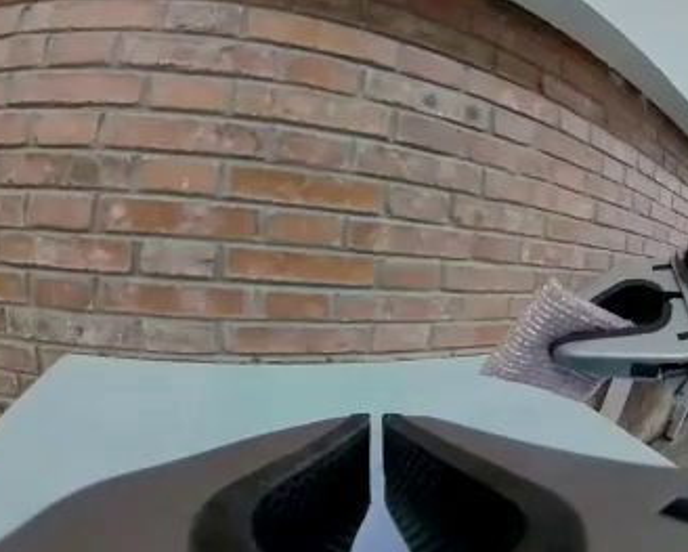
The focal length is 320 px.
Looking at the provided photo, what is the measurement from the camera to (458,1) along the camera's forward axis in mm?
416

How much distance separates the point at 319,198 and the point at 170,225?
0.212m

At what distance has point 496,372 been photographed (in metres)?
0.215

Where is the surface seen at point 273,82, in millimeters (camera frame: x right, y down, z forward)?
(-102, -267, 395)

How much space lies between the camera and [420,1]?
0.404 m

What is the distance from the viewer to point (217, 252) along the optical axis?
433 mm

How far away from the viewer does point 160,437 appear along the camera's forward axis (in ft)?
0.966

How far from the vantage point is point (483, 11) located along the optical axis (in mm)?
429

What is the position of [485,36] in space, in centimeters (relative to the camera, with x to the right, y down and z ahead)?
(24.4, -42.8, 44.3)

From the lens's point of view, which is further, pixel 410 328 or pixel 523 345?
pixel 410 328

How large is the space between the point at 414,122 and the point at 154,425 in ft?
1.755

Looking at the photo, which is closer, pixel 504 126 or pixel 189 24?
pixel 189 24

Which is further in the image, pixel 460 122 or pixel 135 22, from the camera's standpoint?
pixel 460 122

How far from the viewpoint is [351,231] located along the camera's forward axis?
47.3 cm

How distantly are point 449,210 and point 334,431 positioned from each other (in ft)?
1.564

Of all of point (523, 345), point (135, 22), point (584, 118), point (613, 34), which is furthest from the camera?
point (584, 118)

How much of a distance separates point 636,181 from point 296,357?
0.949 metres

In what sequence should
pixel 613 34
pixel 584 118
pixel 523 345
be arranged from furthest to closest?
pixel 584 118
pixel 613 34
pixel 523 345

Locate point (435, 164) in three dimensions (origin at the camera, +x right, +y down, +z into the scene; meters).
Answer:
(0.146, -0.181, 0.479)

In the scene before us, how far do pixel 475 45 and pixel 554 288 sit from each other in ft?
1.631

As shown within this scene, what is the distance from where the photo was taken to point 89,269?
1.287 feet

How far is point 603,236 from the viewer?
0.626 m

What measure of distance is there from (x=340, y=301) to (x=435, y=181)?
0.246m
